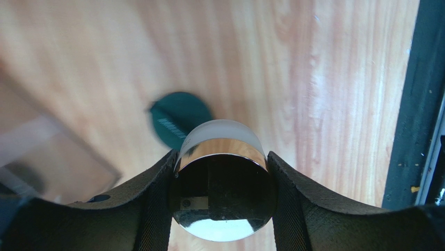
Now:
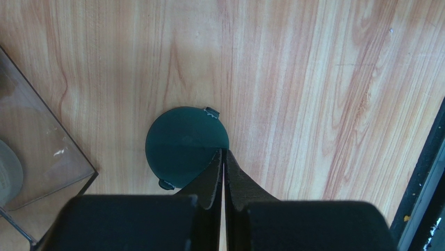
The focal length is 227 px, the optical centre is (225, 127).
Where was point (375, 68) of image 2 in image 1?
[312, 57]
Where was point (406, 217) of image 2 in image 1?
[413, 188]
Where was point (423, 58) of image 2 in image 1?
[365, 34]
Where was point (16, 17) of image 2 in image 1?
[47, 91]
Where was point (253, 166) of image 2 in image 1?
hidden
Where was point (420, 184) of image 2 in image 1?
[423, 154]
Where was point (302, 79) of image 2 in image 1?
[242, 84]
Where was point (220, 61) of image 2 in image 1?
[171, 86]
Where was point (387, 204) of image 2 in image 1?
[371, 179]
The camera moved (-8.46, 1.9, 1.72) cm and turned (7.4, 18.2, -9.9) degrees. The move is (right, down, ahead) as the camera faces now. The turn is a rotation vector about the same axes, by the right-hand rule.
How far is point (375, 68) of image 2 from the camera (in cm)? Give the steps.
Match in image 1: (312, 57)
Lens distortion: small
Without the rotation = (312, 57) rotated by (-7.4, -18.2, 9.9) degrees = (242, 100)
Parallax in x = 242 - 375 = -133 px
Pixels from centre = 242 - 225 = 17 px
Depth = (focal length × move right - pixels from centre × move ahead) / parallax = (227 × (-8.46) - 17 × 1.72) / (-133) = (-1920.42 - 29.24) / (-133) = -1949.66 / (-133) = 14.7 cm
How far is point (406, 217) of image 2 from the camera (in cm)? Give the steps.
Match in image 1: (413, 188)
Lens distortion: small
Without the rotation = (413, 188) rotated by (-7.4, -18.2, 9.9) degrees = (307, 229)
Parallax in x = 307 - 406 = -99 px
Pixels from centre = 307 - 225 = 82 px
Depth = (focal length × move right - pixels from centre × move ahead) / parallax = (227 × (-8.46) - 82 × 1.72) / (-99) = (-1920.42 - 141.04) / (-99) = -2061.46 / (-99) = 20.8 cm
